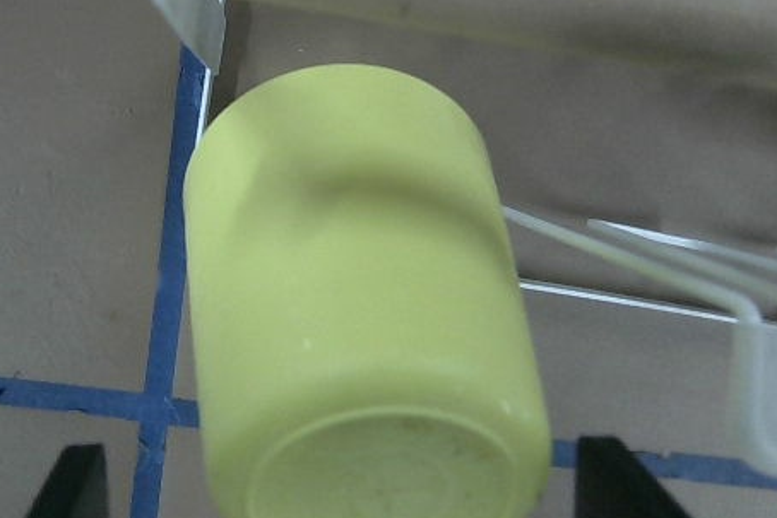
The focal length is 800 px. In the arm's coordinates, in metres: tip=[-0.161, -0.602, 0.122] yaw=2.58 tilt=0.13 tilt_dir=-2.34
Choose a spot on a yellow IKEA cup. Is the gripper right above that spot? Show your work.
Yellow IKEA cup: pixel (379, 443)
Where the gripper would land: (335, 460)
Gap right in the image ≈ 0.003 m
Gap up in the image ≈ 0.016 m
Image right, in the arm's axes = (cos(yaw), sin(yaw)) = (cos(2.58), sin(2.58)) = (-0.846, 0.533)
Image up, in the arm's axes = (-sin(yaw), cos(yaw)) = (-0.533, -0.846)
Move = gap right × image right + gap up × image up = 0.003 × (-0.846, 0.533) + 0.016 × (-0.533, -0.846) = (-0.011, -0.012) m
Goal = tip + move = (-0.161, -0.602) + (-0.011, -0.012) = (-0.172, -0.614) m
Length of the move = √((-0.011)² + (-0.012)²) = 0.016 m
Lined up (within 0.02 m)? 0.016 < 0.02, so yes
